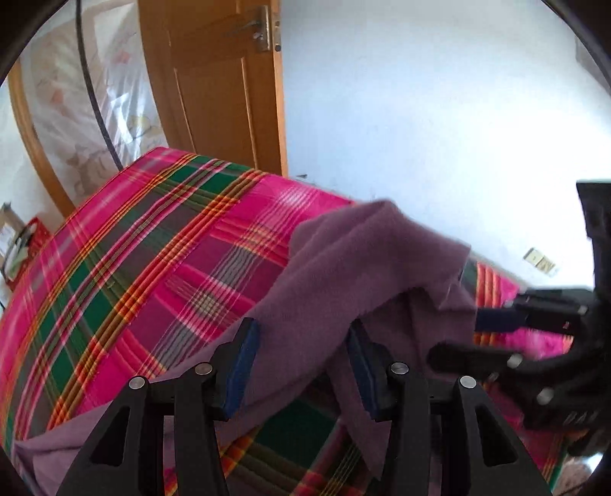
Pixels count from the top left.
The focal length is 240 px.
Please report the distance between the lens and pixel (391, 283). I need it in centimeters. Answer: 13.1 centimeters, roughly.
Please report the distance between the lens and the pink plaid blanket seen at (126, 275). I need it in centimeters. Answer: 17.7 centimeters, roughly.
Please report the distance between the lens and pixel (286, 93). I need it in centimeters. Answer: 86.3 centimeters, roughly.
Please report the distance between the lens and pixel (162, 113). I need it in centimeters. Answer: 105.9 centimeters, roughly.
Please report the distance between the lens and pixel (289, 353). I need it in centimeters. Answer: 11.7 centimeters, roughly.
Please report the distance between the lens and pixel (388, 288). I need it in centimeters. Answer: 13.0 centimeters, roughly.
